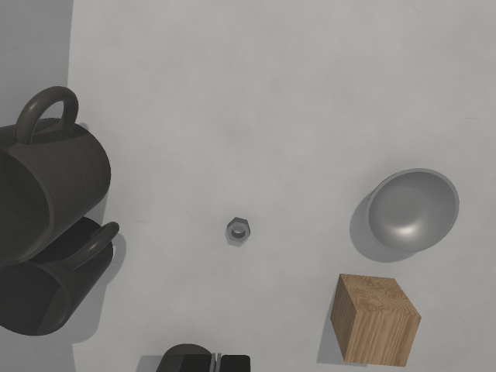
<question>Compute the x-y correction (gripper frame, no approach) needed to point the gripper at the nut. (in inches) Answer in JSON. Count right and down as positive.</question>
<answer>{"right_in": 0.3, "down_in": -0.7}</answer>
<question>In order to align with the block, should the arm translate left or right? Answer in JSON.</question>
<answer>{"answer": "right"}</answer>
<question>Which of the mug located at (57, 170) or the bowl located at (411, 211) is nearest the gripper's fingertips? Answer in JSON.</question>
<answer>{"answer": "mug"}</answer>
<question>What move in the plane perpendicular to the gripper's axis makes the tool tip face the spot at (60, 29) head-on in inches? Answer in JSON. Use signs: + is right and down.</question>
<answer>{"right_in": -5.1, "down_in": -7.4}</answer>
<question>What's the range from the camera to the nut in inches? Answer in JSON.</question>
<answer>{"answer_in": 11.8}</answer>
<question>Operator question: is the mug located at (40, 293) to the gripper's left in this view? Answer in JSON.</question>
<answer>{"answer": true}</answer>
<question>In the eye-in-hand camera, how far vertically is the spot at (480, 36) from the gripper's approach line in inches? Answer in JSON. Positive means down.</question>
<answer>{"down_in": -7.2}</answer>
